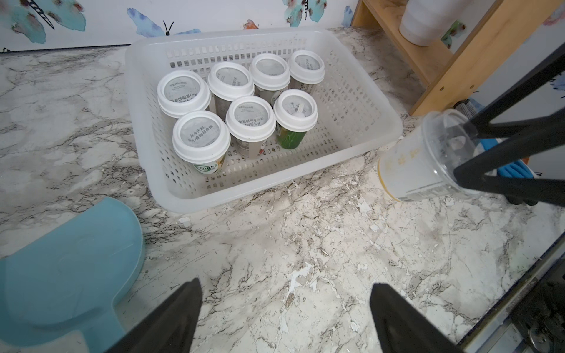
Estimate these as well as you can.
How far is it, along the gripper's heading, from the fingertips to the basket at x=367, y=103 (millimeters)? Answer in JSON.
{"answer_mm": 278}

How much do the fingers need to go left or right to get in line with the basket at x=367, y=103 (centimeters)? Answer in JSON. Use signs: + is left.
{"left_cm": -13}

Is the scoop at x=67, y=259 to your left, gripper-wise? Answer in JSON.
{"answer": true}

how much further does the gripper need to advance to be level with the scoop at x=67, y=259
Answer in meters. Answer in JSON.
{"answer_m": 0.11}

